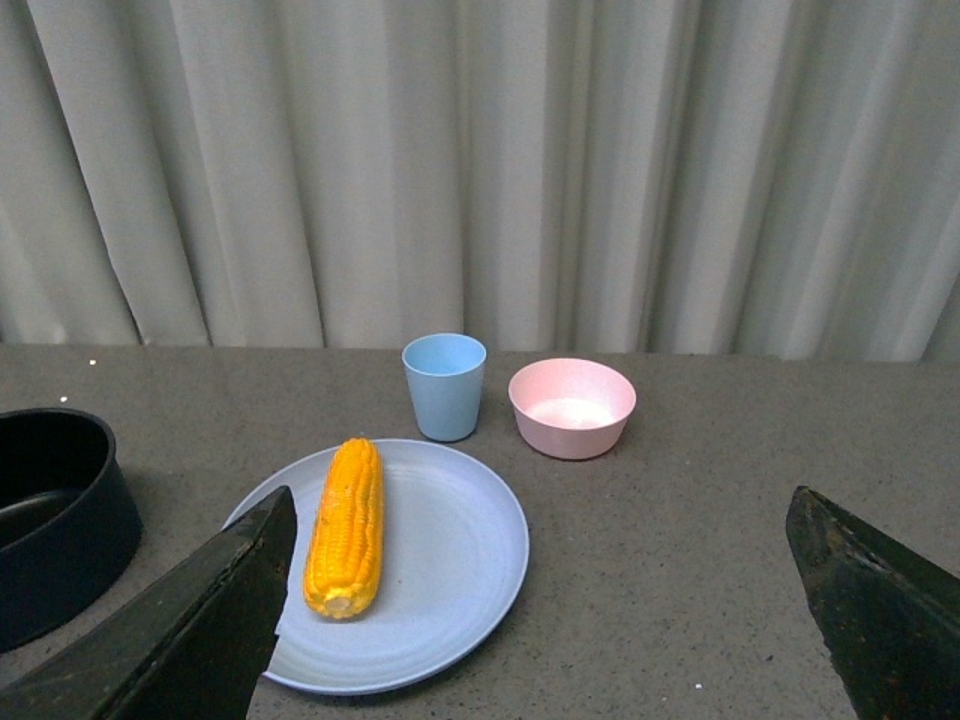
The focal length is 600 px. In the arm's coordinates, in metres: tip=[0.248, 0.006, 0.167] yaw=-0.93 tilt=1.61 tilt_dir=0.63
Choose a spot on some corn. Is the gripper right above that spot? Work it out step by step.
Corn: pixel (345, 558)
Where the gripper would land: below the picture
Gap right in the picture ≈ -0.100 m
Gap up in the picture ≈ 0.204 m
Picture right, in the arm's axes = (cos(yaw), sin(yaw)) = (cos(-0.93), sin(-0.93)) = (0.598, -0.802)
Picture up, in the arm's axes = (-sin(yaw), cos(yaw)) = (0.802, 0.598)
Move = gap right * picture right + gap up * picture up = -0.100 * (0.598, -0.802) + 0.204 * (0.802, 0.598) = (0.104, 0.202) m
New position = tip + move = (0.248, 0.006) + (0.104, 0.202) = (0.352, 0.208) m
Length of the move = sqrt(0.104^2 + 0.202^2) = 0.227 m
Lined up (within 0.02 m)? 0.227 >= 0.02, so no
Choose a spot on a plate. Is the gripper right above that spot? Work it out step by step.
Plate: pixel (455, 531)
Where the gripper would land: below the picture
Gap right in the picture ≈ -0.034 m
Gap up in the picture ≈ 0.272 m
Picture right, in the arm's axes = (cos(yaw), sin(yaw)) = (cos(-0.93), sin(-0.93)) = (0.598, -0.802)
Picture up, in the arm's axes = (-sin(yaw), cos(yaw)) = (0.802, 0.598)
Move = gap right * picture right + gap up * picture up = -0.034 * (0.598, -0.802) + 0.272 * (0.802, 0.598) = (0.198, 0.190) m
New position = tip + move = (0.248, 0.006) + (0.198, 0.190) = (0.446, 0.196) m
Length of the move = sqrt(0.198^2 + 0.190^2) = 0.274 m
Lined up (within 0.02 m)? 0.274 >= 0.02, so no
